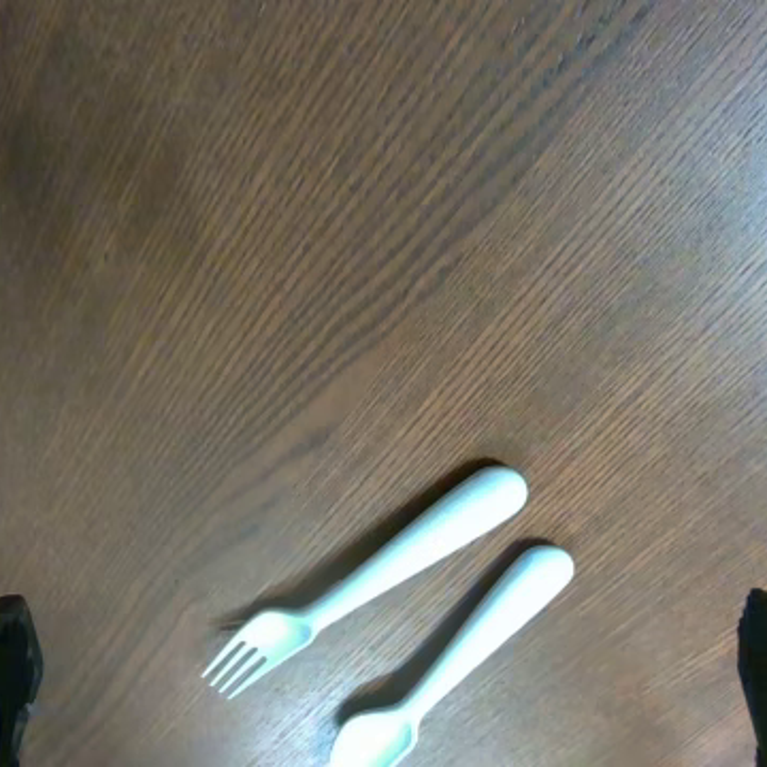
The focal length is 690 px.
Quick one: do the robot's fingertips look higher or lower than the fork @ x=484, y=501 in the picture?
lower
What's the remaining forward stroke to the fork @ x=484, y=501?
13 cm
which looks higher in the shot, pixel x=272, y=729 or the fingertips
the fingertips
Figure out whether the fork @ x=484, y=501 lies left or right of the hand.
right
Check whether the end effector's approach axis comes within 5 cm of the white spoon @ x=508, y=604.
no
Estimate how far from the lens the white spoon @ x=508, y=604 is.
27 cm
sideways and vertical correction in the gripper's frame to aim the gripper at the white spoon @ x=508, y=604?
5 cm right, 12 cm down
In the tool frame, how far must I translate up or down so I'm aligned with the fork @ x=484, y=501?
7 cm down
